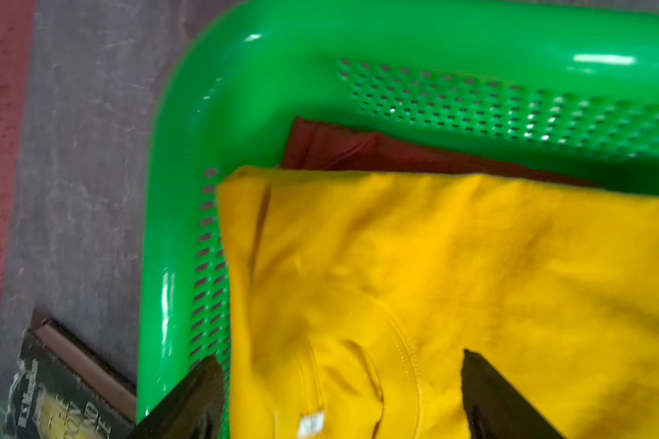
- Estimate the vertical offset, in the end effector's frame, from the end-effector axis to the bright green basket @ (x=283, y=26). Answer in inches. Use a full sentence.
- In the gripper frame, the vertical correction needed to align with the bright green basket @ (x=283, y=26) is 3.6 inches up.
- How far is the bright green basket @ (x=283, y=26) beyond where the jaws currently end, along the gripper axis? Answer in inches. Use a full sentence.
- The bright green basket @ (x=283, y=26) lies ahead of the gripper tips, along the gripper axis, by 2.2 inches.
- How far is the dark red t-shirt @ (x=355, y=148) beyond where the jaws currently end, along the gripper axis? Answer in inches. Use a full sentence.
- The dark red t-shirt @ (x=355, y=148) lies ahead of the gripper tips, along the gripper axis, by 4.3 inches.
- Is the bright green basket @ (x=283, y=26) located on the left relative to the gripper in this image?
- Yes
